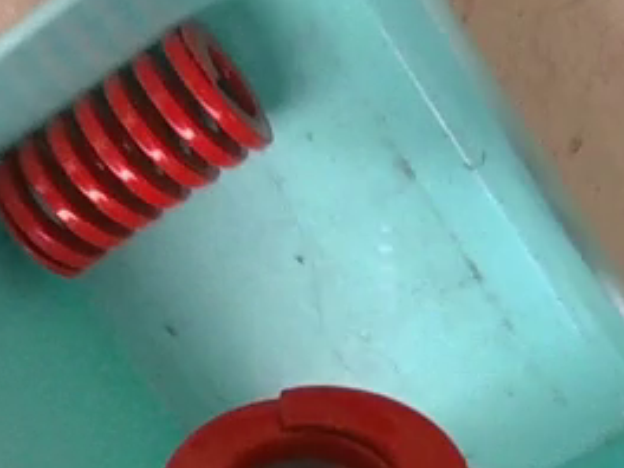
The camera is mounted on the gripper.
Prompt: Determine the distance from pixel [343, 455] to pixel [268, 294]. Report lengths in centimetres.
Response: 11.5cm

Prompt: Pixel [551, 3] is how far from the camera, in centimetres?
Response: 19.3cm

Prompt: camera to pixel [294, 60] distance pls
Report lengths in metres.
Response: 0.198m

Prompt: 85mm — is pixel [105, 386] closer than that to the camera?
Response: nope

